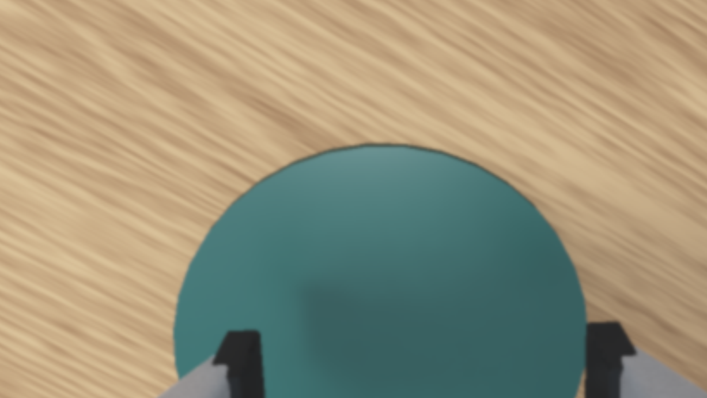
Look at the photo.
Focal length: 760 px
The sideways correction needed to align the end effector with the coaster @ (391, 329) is 0.3 in left.
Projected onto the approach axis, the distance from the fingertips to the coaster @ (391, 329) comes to 1.2 in.
